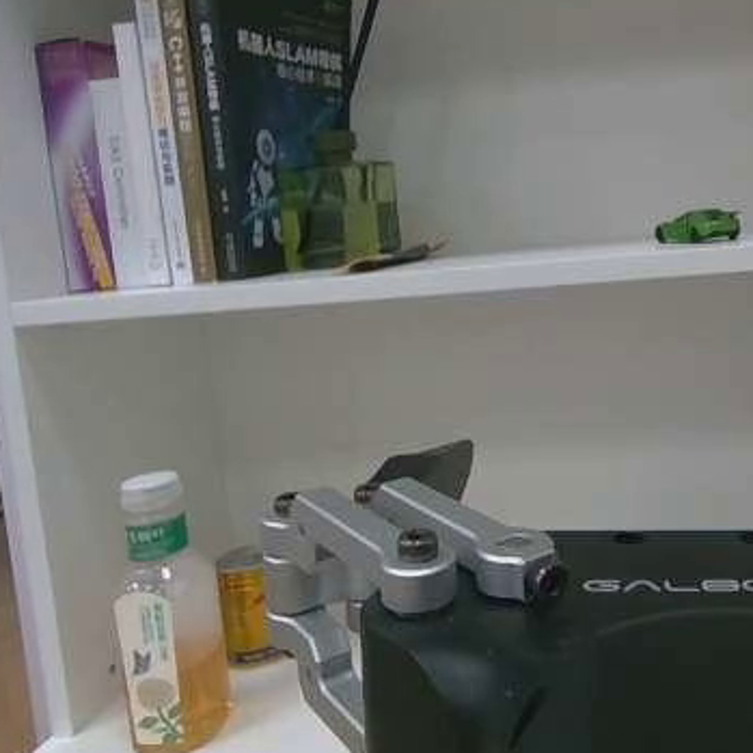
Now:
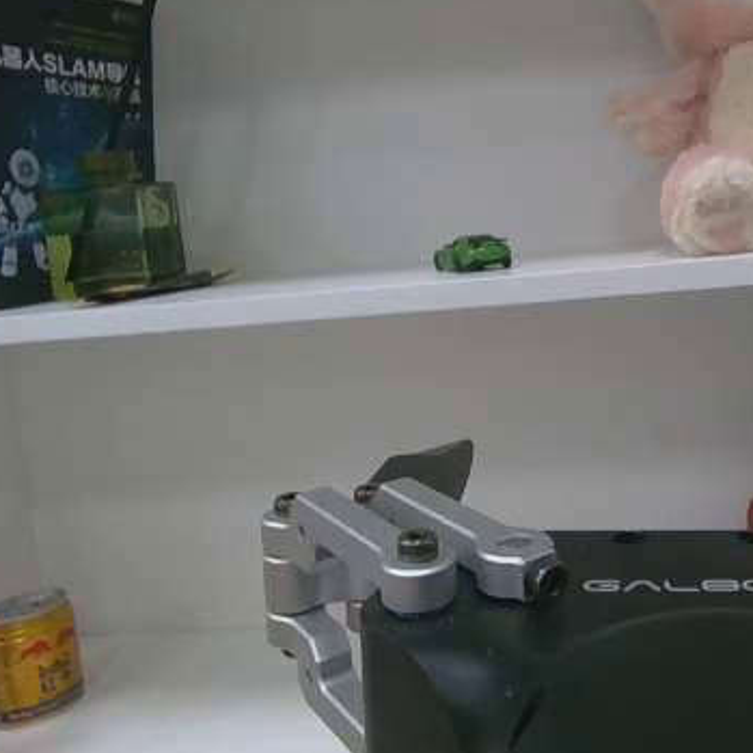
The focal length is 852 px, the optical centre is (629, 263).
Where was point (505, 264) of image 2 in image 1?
[732, 236]
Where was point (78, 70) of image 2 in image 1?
[299, 56]
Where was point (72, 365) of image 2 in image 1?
[266, 336]
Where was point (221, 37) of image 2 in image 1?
[417, 27]
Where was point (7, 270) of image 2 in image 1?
[257, 242]
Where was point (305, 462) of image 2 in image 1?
[489, 428]
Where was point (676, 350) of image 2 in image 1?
out of view
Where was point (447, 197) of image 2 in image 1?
[632, 178]
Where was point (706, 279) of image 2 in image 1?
out of view
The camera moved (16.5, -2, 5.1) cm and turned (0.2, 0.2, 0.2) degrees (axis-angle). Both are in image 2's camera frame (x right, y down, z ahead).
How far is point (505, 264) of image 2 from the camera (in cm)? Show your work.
Match in image 1: (732, 236)
Lens distortion: small
Corrected for the turn = (732, 236) rotated by (-0.2, -0.2, -0.2) degrees = (729, 239)
Shift in x = 729 - 505 = 224 px
Pixels from centre = 729 - 629 = 100 px
Depth = (focal length * move right - pixels from centre * move ahead) / shift = (852 * 16.5 - 100 * 5.1) / 224 = (14058 - 510) / 224 = 13548 / 224 = 60.5 cm
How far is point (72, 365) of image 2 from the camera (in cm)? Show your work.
Match in image 1: (266, 336)
Lens distortion: small
Corrected for the turn = (266, 336) rotated by (-0.2, -0.2, -0.2) degrees = (263, 340)
Shift in x = 263 - 72 = 191 px
Pixels from centre = 263 - 629 = -366 px
Depth = (focal length * move right - pixels from centre * move ahead) / shift = (852 * 16.5 - (-366) * 5.1) / 191 = (14058 - (-1866.6)) / 191 = 15924.6 / 191 = 83.4 cm
